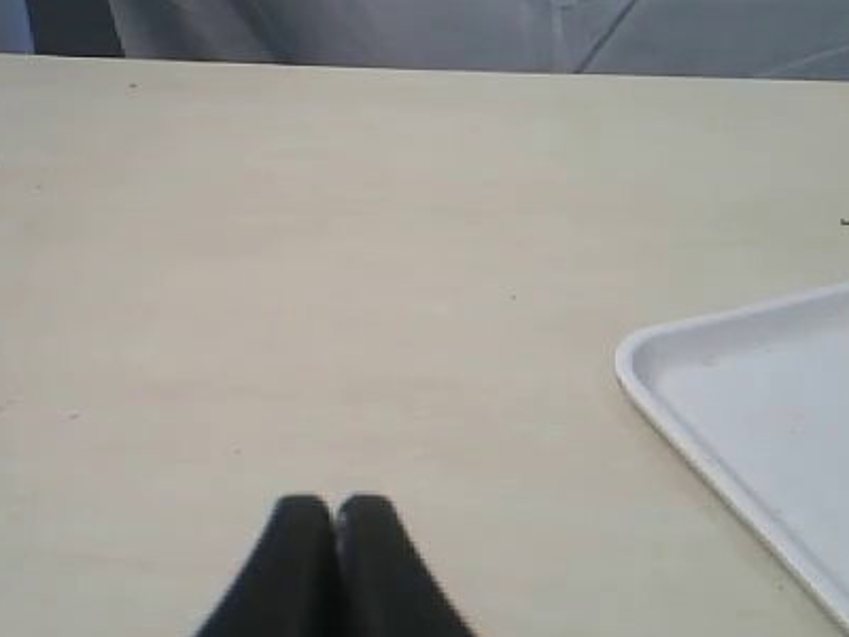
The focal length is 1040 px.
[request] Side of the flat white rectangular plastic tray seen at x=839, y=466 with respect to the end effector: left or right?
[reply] right
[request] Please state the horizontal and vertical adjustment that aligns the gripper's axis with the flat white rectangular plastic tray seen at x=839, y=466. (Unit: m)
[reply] right 0.177 m, down 0.114 m
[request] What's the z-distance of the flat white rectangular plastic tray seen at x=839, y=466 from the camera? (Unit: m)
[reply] 0.366 m
